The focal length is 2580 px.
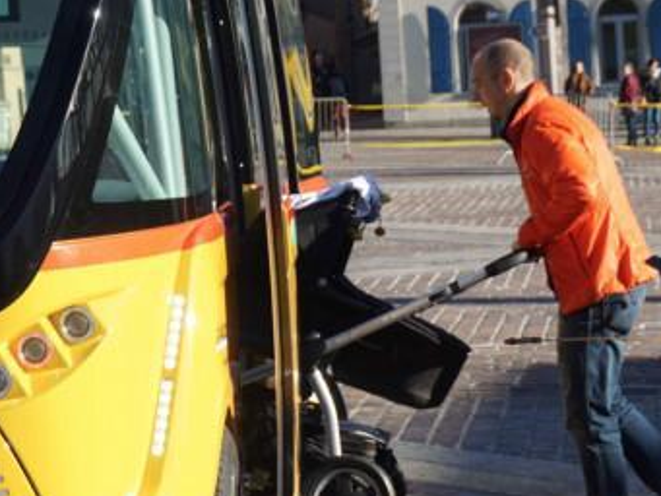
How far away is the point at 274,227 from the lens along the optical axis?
262 inches

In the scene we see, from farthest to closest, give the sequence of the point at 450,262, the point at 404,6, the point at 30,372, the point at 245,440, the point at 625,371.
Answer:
the point at 404,6
the point at 450,262
the point at 625,371
the point at 245,440
the point at 30,372

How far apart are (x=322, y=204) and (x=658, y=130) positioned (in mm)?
39568

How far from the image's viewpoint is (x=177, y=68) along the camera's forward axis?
21.4 feet

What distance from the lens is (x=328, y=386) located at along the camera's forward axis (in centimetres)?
850

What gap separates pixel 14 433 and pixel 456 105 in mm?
57339

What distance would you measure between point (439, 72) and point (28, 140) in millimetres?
58112

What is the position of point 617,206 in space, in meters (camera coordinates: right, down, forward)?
(0.92, -0.13, 8.30)

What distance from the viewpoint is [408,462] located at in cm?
1082

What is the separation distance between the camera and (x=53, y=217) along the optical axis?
605 cm

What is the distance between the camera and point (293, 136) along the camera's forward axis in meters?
8.20

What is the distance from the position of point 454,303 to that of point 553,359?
391 centimetres

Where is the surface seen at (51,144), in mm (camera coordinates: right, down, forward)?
(-663, -247, 6103)

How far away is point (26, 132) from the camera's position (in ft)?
20.2

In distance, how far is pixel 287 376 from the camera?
688 centimetres

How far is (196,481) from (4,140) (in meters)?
0.95

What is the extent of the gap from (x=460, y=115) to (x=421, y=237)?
38528mm

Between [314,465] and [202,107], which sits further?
[314,465]

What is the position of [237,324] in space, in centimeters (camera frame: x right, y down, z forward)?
(-25, 21, 695)

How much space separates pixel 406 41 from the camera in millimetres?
63885

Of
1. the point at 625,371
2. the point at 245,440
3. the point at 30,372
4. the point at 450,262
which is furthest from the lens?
the point at 450,262

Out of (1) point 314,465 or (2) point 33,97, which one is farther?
(1) point 314,465
